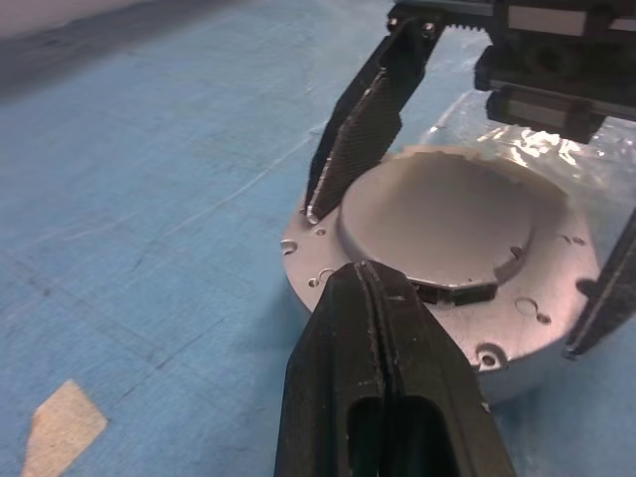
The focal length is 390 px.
### Give me the depth of the surface at (296,361). Round it.
Approximately 0.07 m.

### the surface at (222,299) vs the surface at (162,449), which is further away
The surface at (222,299).

### What is the distance between the camera and the surface at (335,154)? Round it.
Approximately 0.13 m.

### Could you estimate how far the surface at (181,374) is from the camera? Round it.
Approximately 0.13 m.

### Which is closer to the camera if you compare the surface at (381,341) and the surface at (342,140)?
The surface at (381,341).

### How far do you reckon the surface at (342,140) is from the surface at (181,374)? Round it.
Approximately 0.09 m.

